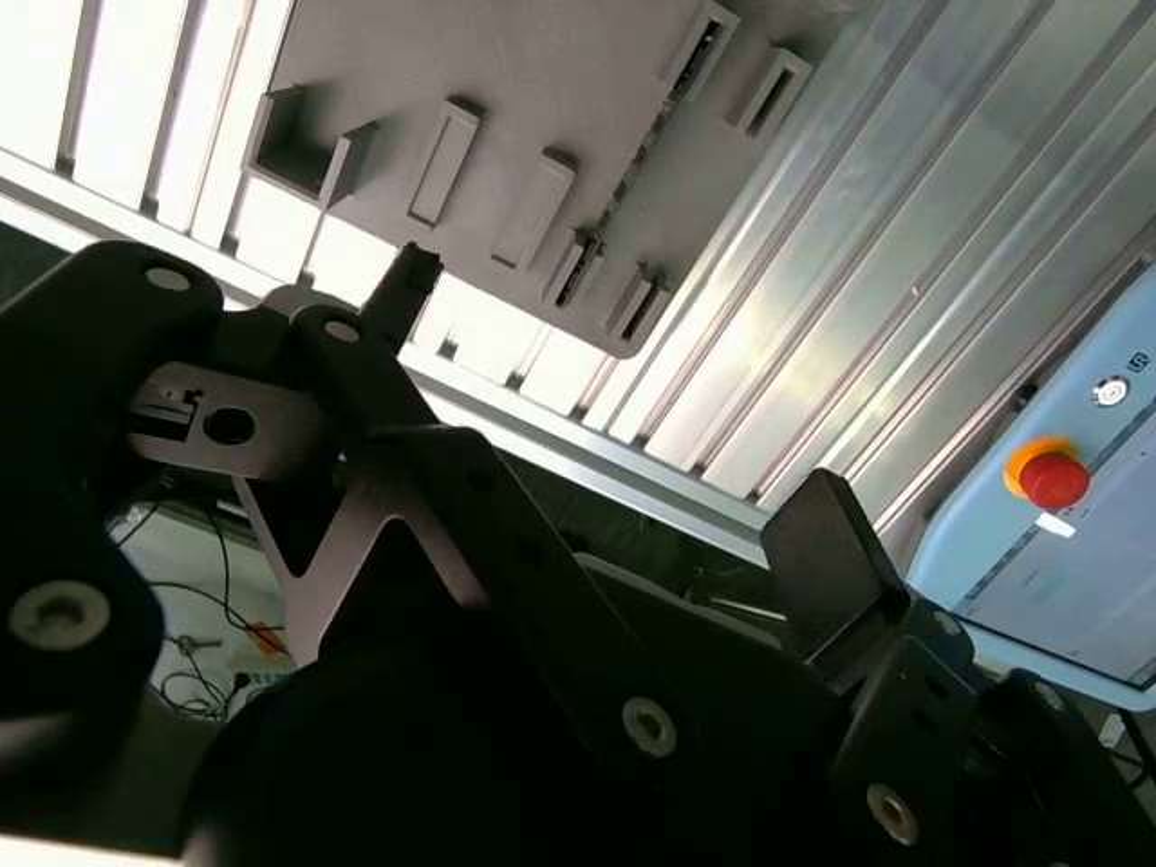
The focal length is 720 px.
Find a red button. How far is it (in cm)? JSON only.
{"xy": [1053, 479], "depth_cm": 35.4}
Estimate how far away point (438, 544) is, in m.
0.077
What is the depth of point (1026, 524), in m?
0.390
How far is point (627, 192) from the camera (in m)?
0.334
